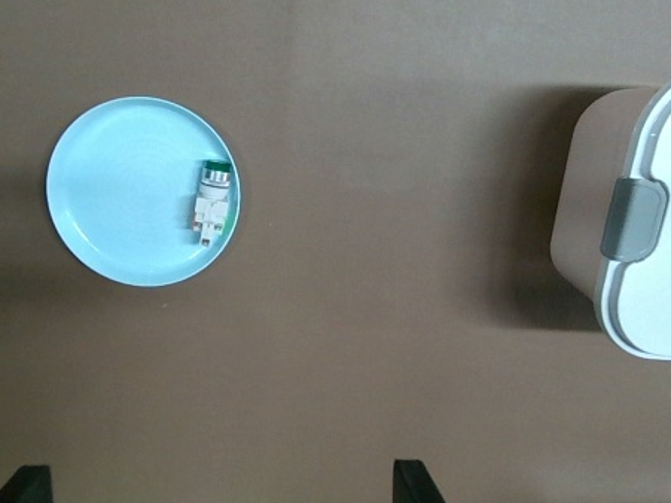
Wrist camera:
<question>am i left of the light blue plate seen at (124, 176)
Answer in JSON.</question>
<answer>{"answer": false}</answer>
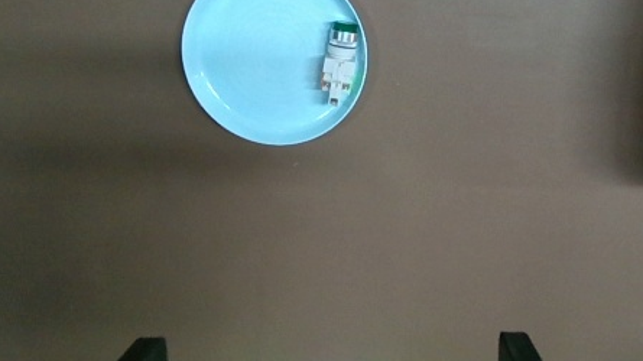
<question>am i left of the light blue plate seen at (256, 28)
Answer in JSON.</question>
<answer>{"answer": false}</answer>
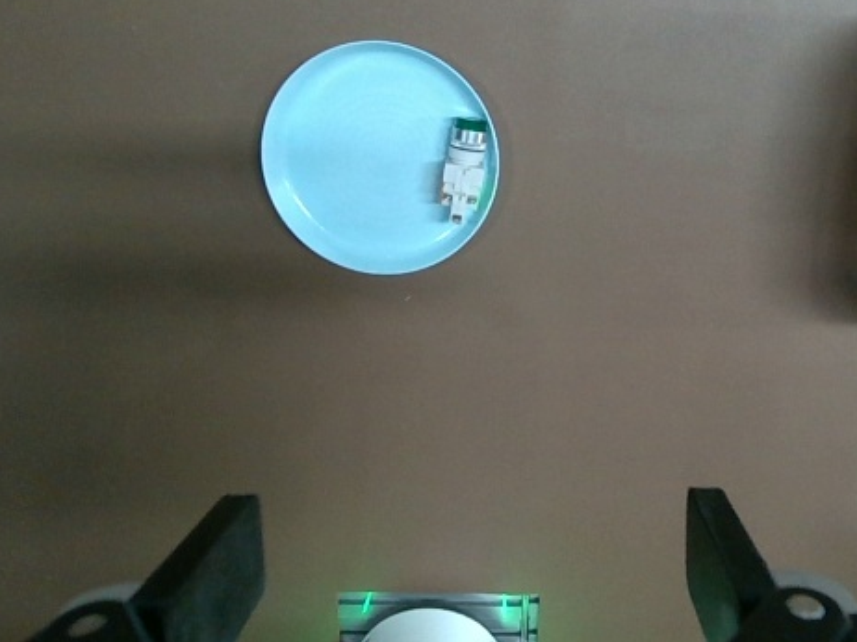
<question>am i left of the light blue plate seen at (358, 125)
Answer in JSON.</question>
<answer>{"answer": false}</answer>
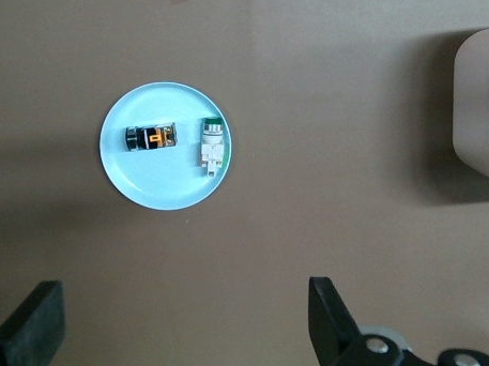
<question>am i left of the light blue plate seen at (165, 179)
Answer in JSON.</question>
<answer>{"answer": false}</answer>
